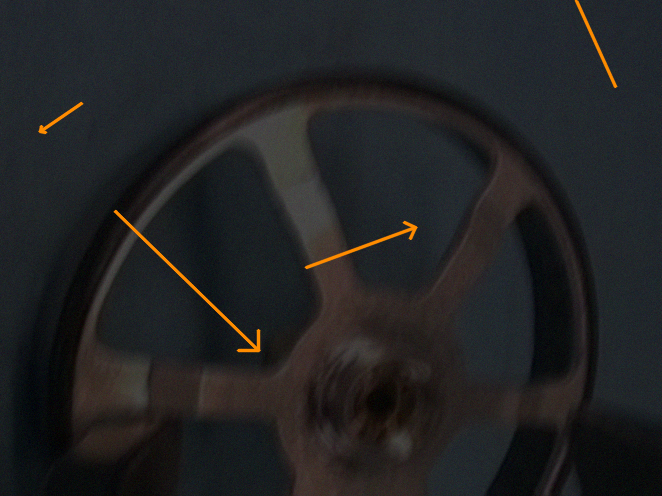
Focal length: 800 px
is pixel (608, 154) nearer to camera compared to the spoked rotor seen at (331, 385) Nope
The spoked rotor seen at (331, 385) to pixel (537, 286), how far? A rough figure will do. Roughly 44 mm in a straight line.
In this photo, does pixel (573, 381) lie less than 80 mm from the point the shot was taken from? Nope
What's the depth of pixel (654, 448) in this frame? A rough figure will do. The depth is 85 mm.
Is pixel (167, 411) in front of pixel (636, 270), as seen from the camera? Yep
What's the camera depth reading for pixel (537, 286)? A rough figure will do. Somewhere near 132 mm.
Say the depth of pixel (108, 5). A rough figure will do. 116 mm.
